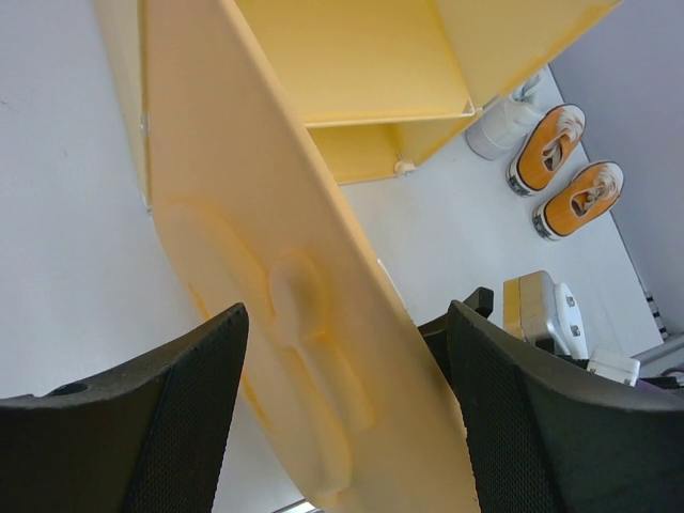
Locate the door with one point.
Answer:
(289, 299)

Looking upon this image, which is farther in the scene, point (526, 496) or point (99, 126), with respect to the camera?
point (99, 126)

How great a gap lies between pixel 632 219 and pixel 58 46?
38.46 inches

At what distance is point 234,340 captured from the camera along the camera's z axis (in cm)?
13.2

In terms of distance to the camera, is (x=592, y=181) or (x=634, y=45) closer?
(x=592, y=181)

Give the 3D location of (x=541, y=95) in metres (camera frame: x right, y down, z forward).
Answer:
(0.376, -0.317, 0.808)

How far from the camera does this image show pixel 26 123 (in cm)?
43.9

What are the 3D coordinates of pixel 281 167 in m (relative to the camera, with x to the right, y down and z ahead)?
(-0.025, -0.034, 0.156)

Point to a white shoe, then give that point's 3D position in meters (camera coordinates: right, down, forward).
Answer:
(502,123), at (0.232, -0.203, 0.625)

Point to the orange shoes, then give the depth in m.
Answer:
[584, 199], 0.683 m

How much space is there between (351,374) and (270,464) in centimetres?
31.0

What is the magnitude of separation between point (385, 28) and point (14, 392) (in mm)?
505

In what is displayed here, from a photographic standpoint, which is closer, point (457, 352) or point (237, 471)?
point (457, 352)

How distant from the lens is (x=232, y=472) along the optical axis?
1.371 feet

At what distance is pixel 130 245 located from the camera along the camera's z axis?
44.4cm

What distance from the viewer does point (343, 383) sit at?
0.184 metres

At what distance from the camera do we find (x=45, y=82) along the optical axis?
0.458 meters

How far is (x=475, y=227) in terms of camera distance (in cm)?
64.1

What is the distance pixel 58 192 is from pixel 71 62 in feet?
0.540

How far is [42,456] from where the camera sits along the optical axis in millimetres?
53
